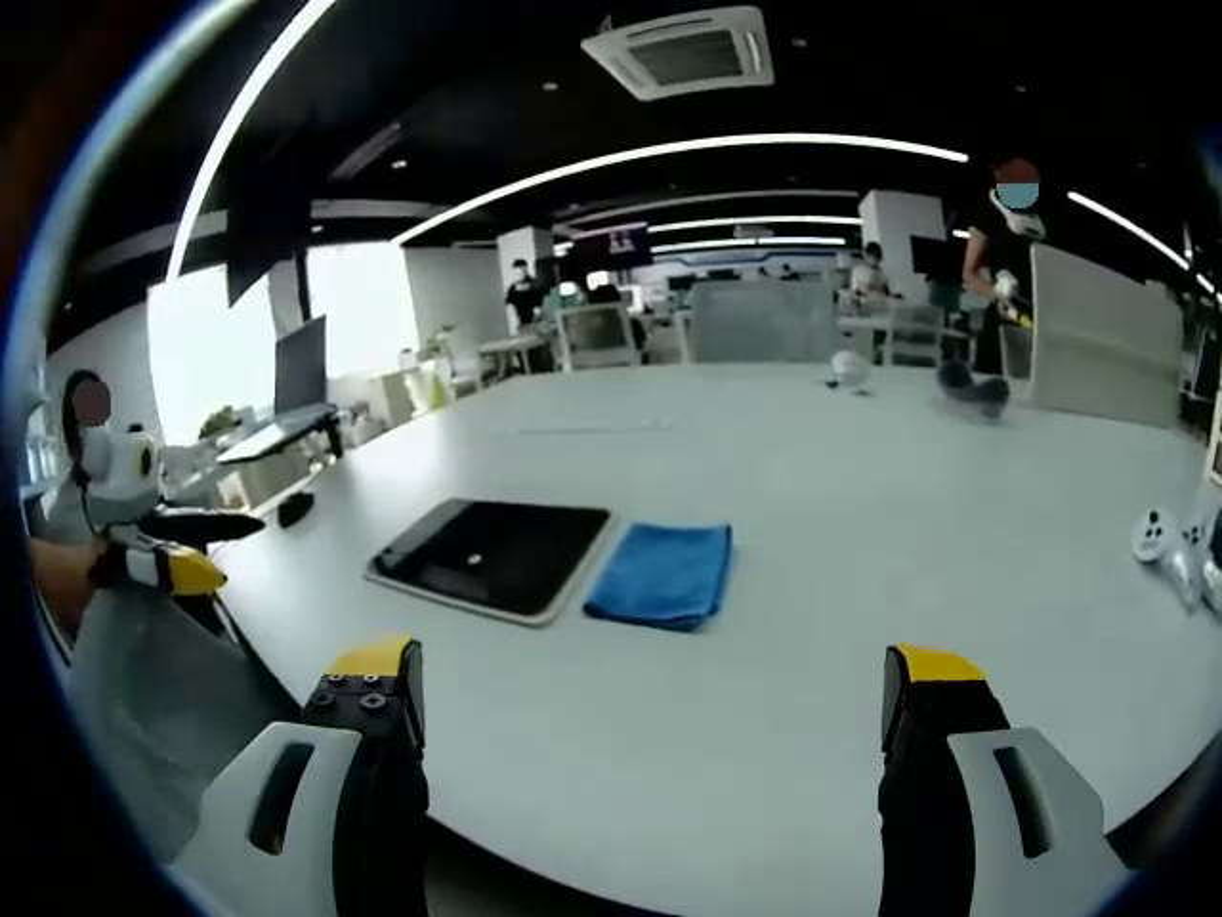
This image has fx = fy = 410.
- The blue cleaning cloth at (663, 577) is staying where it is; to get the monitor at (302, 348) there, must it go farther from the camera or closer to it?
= closer
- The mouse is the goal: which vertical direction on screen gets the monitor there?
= down
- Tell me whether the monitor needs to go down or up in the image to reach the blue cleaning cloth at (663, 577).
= down
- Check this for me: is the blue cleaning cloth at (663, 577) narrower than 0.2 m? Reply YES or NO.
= YES
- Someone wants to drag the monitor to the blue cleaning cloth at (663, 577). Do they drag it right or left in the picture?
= right
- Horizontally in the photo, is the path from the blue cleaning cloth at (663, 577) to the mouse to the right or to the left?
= left
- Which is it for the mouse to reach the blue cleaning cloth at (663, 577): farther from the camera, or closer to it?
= closer
